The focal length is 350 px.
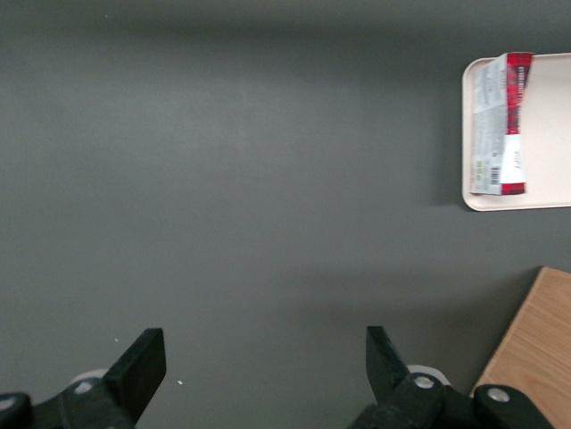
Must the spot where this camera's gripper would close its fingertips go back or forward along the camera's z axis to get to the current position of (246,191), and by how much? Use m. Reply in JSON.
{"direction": "forward", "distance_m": 0.471}

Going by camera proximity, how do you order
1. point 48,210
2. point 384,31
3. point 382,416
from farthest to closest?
point 48,210, point 384,31, point 382,416

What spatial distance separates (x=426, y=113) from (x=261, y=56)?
30.9 cm

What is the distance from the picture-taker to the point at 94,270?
0.654m

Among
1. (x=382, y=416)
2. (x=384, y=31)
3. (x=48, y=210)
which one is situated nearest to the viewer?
(x=382, y=416)

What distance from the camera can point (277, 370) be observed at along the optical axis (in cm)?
67.7

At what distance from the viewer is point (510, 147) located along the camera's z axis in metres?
0.518

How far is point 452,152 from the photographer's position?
624 mm

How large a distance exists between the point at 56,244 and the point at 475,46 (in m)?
0.841

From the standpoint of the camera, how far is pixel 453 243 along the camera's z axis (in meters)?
0.643

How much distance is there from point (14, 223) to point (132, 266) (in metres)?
0.232

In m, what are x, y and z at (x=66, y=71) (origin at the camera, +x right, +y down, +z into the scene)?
(-0.394, -0.263, 0.611)

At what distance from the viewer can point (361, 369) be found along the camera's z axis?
675 mm

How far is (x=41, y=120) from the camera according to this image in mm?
621

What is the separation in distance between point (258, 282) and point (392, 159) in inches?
13.22

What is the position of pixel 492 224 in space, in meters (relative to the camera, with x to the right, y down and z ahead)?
(0.380, 0.010, 0.639)

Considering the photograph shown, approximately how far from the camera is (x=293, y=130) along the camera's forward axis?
62.1cm

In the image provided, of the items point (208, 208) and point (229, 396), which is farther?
point (229, 396)

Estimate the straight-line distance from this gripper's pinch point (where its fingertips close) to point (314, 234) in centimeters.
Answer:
48.4

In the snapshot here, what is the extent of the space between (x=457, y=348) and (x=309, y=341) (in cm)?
28.8

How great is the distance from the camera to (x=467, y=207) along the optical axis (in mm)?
635

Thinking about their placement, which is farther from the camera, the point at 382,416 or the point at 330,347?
the point at 330,347

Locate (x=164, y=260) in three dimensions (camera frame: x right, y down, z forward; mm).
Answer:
(-233, 78, 652)

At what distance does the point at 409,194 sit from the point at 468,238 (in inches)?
5.50

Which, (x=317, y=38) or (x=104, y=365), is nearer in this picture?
(x=317, y=38)

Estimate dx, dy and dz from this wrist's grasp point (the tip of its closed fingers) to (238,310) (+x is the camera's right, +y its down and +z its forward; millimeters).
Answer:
(-83, 122, 499)

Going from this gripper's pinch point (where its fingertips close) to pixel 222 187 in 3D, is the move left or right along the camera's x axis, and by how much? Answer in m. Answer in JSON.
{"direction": "left", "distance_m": 0.108}
